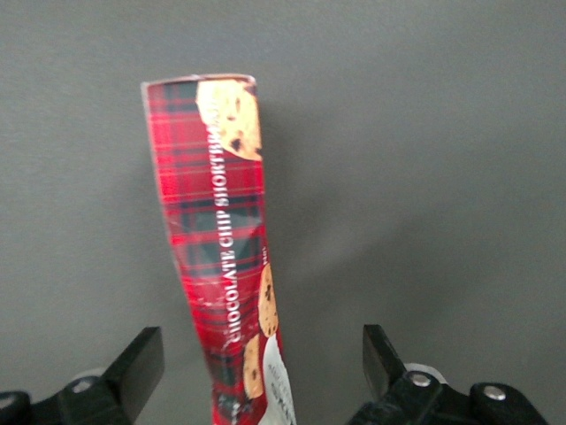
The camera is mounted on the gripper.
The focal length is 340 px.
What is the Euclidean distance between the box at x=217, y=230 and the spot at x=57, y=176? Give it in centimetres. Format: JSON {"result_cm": 13.0}
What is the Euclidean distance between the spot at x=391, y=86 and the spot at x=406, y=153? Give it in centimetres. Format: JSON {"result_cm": 4.6}
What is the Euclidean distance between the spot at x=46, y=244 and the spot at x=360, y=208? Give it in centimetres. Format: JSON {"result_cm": 19.6}
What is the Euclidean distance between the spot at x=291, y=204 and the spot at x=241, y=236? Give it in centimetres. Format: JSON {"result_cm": 10.1}
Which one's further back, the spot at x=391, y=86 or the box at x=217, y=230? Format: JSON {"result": "spot at x=391, y=86"}
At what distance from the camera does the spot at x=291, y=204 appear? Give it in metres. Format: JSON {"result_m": 0.224}
